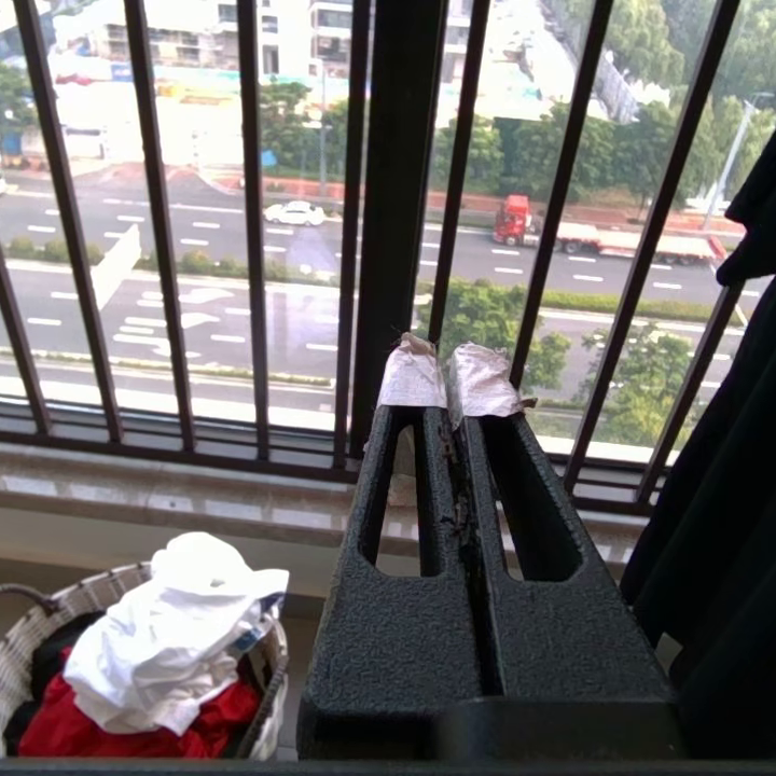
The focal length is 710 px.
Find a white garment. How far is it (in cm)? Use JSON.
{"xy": [153, 655], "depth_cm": 78.4}
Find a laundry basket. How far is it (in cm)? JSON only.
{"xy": [0, 693], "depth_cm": 88.9}
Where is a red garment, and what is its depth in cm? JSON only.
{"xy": [63, 734], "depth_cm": 82.8}
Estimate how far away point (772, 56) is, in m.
0.722
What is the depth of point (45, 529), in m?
1.294
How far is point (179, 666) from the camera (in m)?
0.782
